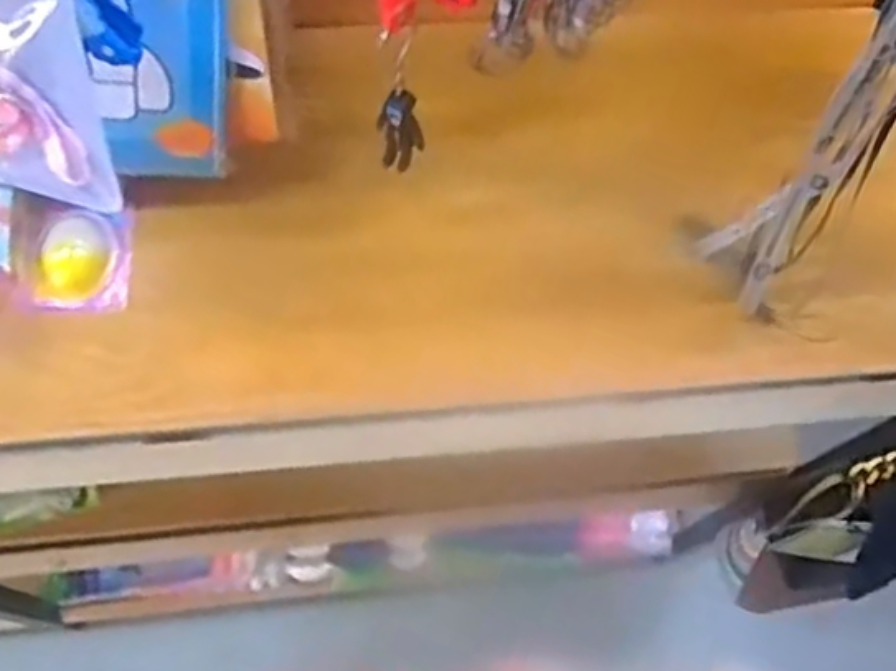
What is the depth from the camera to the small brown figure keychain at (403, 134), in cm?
55.0
